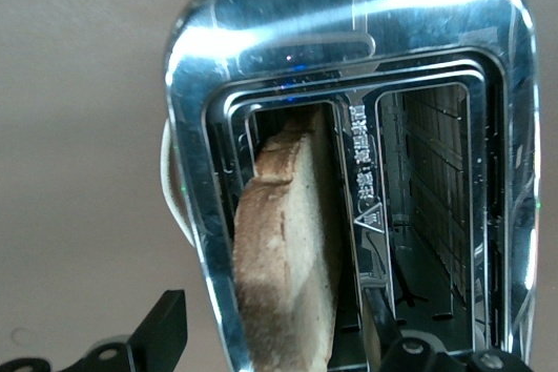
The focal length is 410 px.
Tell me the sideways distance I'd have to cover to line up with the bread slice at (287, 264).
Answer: right 0.6 cm
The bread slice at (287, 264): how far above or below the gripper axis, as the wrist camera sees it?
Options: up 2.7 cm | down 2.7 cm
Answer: up 2.7 cm
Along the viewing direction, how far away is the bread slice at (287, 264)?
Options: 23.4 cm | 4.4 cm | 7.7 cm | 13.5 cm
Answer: 13.5 cm
